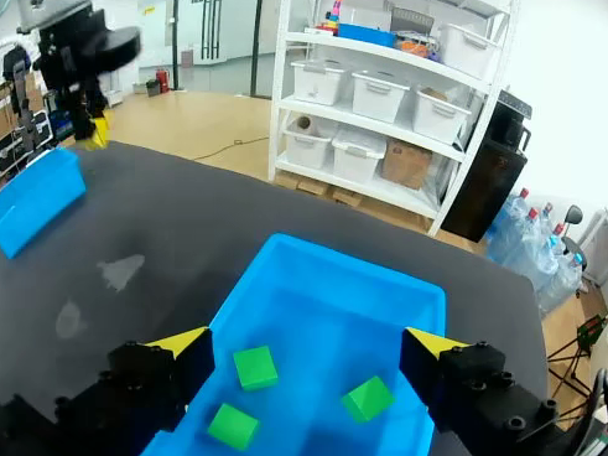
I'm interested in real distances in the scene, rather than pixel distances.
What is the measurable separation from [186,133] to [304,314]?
239.5 cm

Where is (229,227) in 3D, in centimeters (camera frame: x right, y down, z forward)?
(-10.1, -0.1, 34.7)

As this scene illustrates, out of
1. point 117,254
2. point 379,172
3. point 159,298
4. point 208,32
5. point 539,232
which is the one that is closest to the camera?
point 159,298

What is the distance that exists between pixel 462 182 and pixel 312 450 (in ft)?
4.858

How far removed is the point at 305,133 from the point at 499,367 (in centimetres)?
149.1

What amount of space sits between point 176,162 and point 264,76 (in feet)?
9.683

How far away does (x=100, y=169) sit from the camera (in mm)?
439

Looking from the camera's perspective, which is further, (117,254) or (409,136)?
(409,136)

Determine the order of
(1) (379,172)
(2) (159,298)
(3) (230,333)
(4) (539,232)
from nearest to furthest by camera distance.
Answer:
(3) (230,333)
(2) (159,298)
(4) (539,232)
(1) (379,172)

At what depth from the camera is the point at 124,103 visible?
291.2cm

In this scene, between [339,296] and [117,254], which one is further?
[117,254]

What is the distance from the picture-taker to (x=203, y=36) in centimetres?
256.9

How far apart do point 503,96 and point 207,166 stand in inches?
61.51

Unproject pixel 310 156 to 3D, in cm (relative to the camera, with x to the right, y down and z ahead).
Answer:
(3.4, -42.3, 151.8)

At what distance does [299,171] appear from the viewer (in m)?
1.579

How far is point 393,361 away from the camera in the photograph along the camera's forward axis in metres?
0.223

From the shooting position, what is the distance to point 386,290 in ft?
0.748

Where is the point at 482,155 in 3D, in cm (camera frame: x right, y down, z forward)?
(94.4, -40.3, 112.8)

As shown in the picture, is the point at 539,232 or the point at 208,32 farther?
the point at 208,32

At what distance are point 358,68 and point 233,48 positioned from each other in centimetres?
212.2

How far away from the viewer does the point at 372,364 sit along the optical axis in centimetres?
22.1

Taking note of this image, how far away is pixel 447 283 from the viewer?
1.019 ft

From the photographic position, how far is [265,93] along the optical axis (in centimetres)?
296.8
